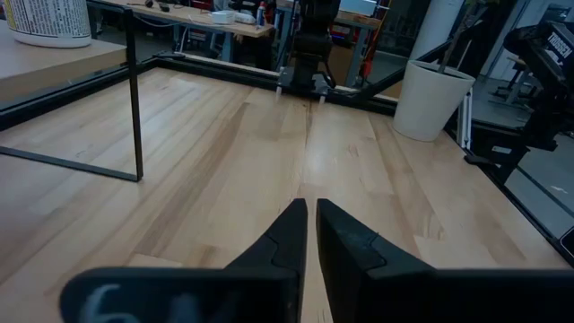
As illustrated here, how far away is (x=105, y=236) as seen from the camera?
259 millimetres

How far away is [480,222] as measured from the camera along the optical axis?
0.39m

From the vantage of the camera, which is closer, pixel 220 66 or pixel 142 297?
pixel 142 297

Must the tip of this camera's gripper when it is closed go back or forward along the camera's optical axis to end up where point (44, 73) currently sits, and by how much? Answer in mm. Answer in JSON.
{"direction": "forward", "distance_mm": 73}

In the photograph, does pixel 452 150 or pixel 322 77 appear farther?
pixel 322 77

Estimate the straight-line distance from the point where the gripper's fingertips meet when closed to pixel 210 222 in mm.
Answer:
212

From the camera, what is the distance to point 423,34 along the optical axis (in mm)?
4644

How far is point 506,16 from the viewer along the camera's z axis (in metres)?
0.58

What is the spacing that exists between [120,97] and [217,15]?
5.735ft

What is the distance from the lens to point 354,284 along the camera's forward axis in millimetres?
68

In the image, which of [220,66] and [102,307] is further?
[220,66]

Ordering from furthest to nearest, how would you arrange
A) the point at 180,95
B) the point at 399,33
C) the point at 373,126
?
the point at 399,33 > the point at 373,126 > the point at 180,95

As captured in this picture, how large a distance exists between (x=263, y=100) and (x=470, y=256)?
1.585 feet

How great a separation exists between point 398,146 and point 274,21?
221.6cm

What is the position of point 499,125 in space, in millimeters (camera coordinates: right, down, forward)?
(544, -101, 744)

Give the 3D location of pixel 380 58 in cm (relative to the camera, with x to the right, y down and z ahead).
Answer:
(157.8, -181.0, 497.4)

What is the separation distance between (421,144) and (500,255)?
300 millimetres

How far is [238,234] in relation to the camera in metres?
0.29

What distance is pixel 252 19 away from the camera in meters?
2.24

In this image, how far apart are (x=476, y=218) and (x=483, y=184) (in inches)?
5.00

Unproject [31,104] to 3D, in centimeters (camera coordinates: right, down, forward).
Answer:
(-36.4, -8.4, 40.7)

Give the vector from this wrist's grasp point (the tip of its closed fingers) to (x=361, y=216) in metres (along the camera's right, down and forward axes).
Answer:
(0.078, 0.045, 0.242)

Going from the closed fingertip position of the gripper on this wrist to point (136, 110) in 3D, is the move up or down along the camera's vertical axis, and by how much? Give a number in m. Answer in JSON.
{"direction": "up", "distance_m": 0.073}

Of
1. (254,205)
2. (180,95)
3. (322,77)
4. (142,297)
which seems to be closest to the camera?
(142,297)

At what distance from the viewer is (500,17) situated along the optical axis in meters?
0.58

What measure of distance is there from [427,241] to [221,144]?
1.007 ft

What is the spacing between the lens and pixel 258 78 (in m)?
0.74
